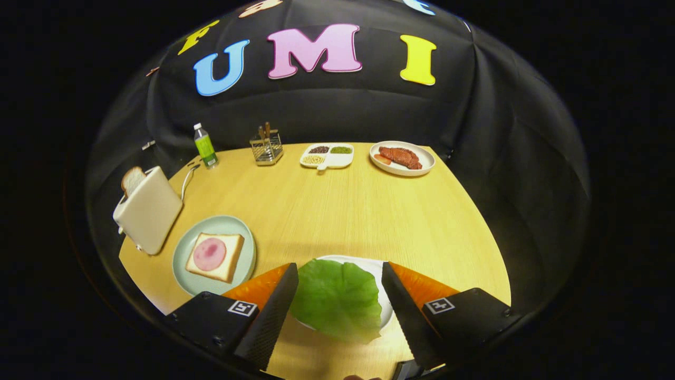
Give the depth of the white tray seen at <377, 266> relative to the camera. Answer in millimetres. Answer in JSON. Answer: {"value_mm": 233}
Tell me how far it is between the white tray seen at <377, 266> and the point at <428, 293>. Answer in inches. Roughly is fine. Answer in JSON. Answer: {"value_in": 6}
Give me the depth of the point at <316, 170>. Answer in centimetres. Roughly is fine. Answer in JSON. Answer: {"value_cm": 48}
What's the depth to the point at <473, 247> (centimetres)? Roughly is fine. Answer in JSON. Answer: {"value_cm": 24}
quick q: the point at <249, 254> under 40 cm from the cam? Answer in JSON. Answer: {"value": true}
